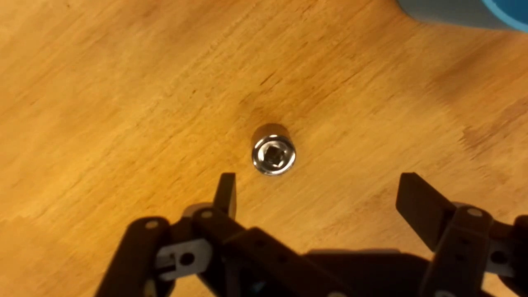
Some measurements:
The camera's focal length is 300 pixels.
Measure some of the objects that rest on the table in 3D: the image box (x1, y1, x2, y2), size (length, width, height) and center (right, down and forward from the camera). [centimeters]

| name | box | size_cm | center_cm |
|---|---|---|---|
| silver metal socket | [252, 124, 296, 176] | [2.8, 2.6, 2.3] | [0.6, -0.1, 19.1] |

